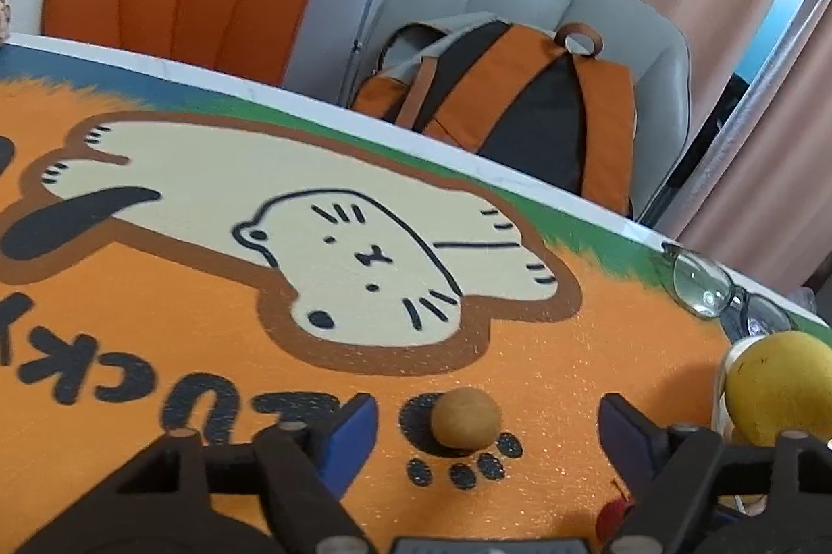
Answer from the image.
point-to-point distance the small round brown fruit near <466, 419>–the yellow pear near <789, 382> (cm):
14.2
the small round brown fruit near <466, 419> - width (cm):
2.7
